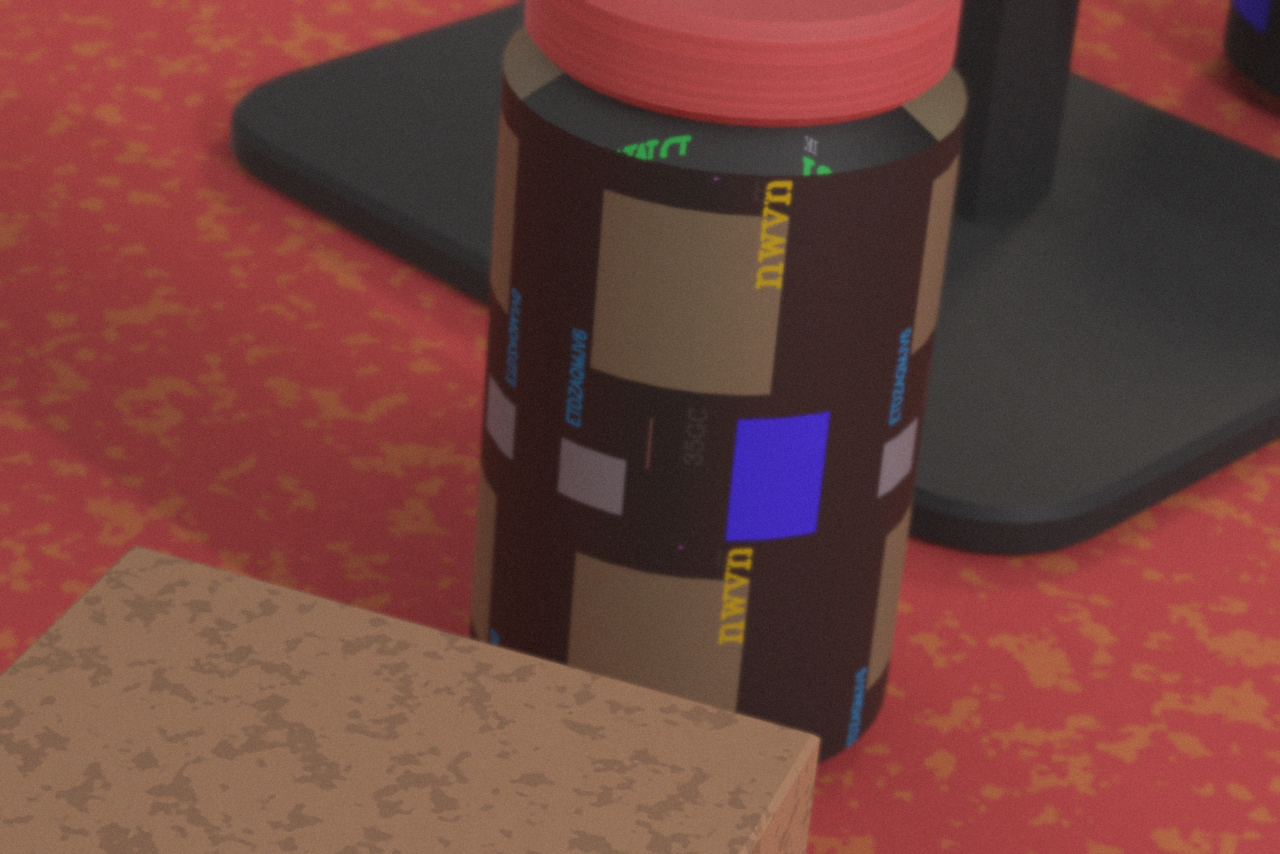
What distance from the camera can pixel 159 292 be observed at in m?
0.617

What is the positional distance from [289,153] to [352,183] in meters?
0.018

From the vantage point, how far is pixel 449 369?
59.9cm

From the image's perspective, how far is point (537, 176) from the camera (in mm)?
448

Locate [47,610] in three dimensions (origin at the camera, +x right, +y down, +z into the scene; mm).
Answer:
(-95, 29, 520)

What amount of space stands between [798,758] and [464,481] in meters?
0.216

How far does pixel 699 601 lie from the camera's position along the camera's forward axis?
18.34 inches

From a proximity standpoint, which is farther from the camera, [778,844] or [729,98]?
[729,98]

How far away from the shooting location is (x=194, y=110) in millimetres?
689

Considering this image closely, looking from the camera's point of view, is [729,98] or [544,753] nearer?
[544,753]

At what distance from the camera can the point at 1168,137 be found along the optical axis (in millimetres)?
691

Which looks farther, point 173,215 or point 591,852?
point 173,215

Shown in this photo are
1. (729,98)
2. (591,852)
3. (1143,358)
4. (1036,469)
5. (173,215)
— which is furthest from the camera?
(173,215)

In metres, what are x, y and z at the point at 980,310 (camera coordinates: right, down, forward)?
(0.064, -0.022, 0.614)

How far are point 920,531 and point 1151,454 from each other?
4.6cm

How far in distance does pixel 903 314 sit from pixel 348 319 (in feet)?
0.596

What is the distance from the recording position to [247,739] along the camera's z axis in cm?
35.1

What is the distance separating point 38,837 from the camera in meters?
0.333

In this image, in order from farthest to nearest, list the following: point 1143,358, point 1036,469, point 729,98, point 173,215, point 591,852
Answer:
point 173,215 > point 1143,358 > point 1036,469 > point 729,98 > point 591,852

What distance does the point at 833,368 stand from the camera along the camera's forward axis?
45.1 centimetres

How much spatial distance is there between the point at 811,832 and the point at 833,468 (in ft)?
0.194

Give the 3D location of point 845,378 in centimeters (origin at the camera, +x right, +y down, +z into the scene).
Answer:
(2.9, -0.7, 45.4)
